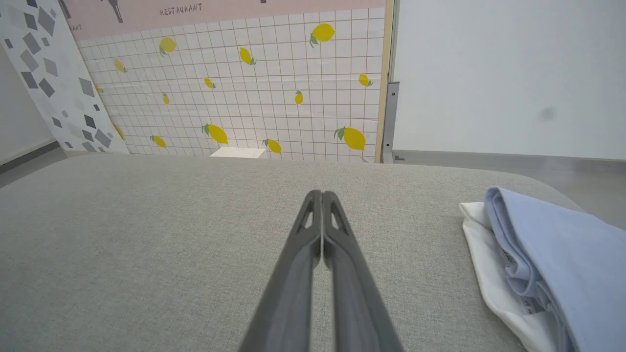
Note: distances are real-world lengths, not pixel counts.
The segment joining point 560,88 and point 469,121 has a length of 281 mm.
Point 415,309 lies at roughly 197 mm from the camera.
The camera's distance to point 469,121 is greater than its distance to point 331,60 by 151 mm.
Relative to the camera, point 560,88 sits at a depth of 752 mm.
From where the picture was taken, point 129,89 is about 960 mm away.
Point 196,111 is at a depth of 943 mm.
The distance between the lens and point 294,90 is 803 mm.
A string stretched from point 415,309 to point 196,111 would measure 985 mm.
